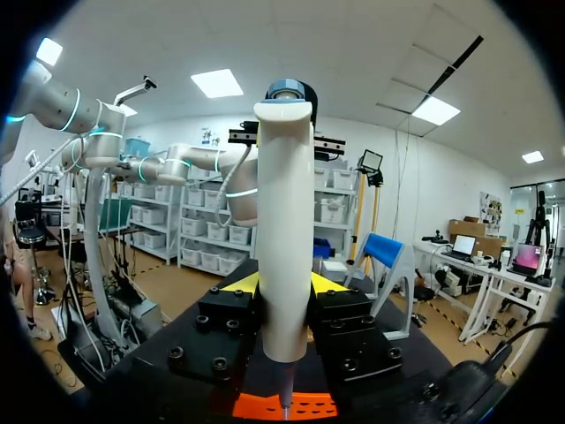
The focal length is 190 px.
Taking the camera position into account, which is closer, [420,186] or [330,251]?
[330,251]

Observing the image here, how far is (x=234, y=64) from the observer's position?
161.5 centimetres

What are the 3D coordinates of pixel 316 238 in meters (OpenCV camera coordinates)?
(0.433, 0.462, 2.645)

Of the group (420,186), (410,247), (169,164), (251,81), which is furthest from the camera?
(420,186)

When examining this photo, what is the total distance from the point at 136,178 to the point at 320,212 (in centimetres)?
201.2

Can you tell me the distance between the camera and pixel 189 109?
2719 millimetres

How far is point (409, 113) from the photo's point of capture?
2029 millimetres

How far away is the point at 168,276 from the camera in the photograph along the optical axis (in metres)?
2.003

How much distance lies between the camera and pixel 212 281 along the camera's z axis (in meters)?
2.194

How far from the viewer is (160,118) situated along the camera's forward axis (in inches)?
115.01

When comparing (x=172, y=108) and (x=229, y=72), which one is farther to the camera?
(x=172, y=108)

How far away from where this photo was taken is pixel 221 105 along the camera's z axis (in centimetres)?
263.2

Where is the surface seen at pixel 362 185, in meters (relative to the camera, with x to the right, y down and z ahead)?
(0.891, -0.256, 2.056)

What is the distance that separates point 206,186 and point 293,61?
2.263m

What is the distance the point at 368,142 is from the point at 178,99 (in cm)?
318.6

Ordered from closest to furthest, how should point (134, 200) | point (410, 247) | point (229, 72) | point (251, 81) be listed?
point (410, 247), point (229, 72), point (251, 81), point (134, 200)

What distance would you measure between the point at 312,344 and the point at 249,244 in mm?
2140

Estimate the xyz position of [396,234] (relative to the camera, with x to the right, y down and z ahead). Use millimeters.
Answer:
(1756, 440, 2577)

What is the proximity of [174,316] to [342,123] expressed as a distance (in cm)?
336.6

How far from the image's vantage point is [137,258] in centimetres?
221.1

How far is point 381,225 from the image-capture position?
8.534 ft

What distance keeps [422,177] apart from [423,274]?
5.300 feet

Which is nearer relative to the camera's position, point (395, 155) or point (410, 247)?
point (410, 247)
